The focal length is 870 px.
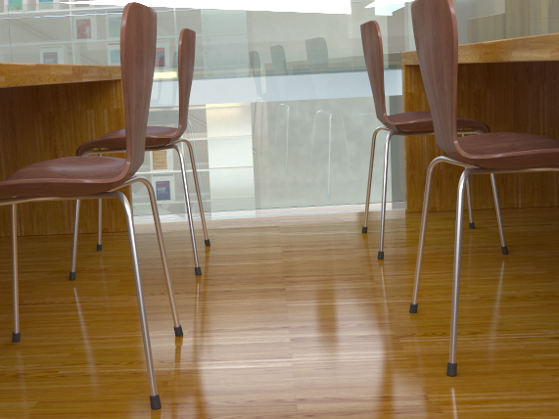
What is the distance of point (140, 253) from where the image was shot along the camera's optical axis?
9.13 feet

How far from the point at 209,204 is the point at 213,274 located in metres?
0.88

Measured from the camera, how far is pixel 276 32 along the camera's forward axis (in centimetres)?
323

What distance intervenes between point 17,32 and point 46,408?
1.99 meters

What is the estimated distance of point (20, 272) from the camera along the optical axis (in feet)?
8.42

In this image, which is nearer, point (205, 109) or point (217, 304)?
point (217, 304)

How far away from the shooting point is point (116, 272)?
2521 millimetres

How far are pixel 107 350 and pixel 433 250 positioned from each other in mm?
1199

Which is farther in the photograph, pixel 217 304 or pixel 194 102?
pixel 194 102

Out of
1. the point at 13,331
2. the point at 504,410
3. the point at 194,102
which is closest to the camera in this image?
the point at 504,410

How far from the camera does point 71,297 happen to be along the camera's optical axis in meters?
2.26

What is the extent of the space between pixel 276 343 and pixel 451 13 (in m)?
0.76

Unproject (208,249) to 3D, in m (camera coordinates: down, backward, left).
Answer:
(0.13, -2.80, 0.23)

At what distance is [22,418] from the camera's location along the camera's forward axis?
1466 mm

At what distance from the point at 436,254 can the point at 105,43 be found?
1454 mm

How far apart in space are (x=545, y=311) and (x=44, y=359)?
110cm

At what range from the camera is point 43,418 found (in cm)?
146

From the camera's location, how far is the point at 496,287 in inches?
87.0

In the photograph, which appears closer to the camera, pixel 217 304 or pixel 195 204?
pixel 217 304

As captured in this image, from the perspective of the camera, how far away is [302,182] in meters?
3.33

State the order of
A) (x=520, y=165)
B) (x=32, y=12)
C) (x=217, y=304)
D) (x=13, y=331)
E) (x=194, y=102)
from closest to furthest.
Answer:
(x=520, y=165) → (x=13, y=331) → (x=217, y=304) → (x=194, y=102) → (x=32, y=12)

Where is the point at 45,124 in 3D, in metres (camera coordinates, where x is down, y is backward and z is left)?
(-0.31, -3.10, 0.85)

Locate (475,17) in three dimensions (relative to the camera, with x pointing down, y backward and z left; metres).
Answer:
(-0.73, -3.30, -0.74)
